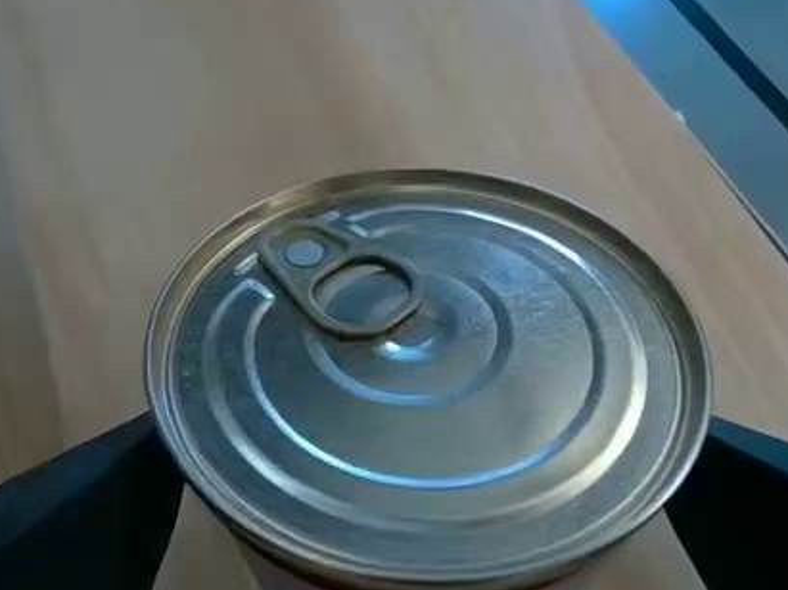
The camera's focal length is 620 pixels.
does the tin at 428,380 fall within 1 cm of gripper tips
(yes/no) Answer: No
